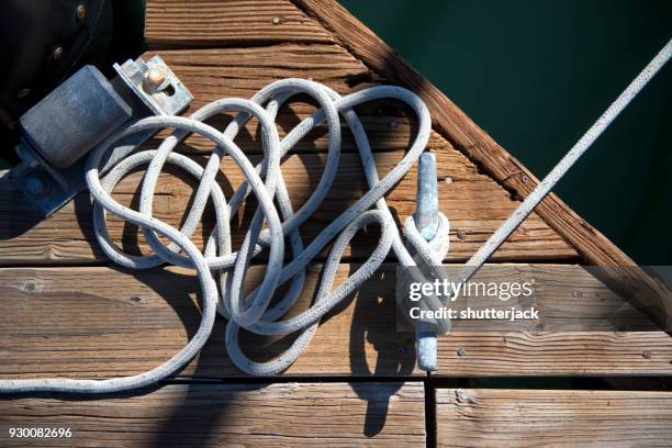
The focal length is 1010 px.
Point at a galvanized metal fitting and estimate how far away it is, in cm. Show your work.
Pixel: (89, 126)
Edges: (14, 181), (168, 67)
Span in the image = sqrt((168 - 14)^2 + (181 - 67)^2) = 192 px
True span: about 24.0 cm
Distance from the camera = focal length * true span / span in the image = 1010 * 24.0 / 192 = 126.2 cm
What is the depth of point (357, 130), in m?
1.277
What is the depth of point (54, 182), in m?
1.309
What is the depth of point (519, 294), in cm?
126.2
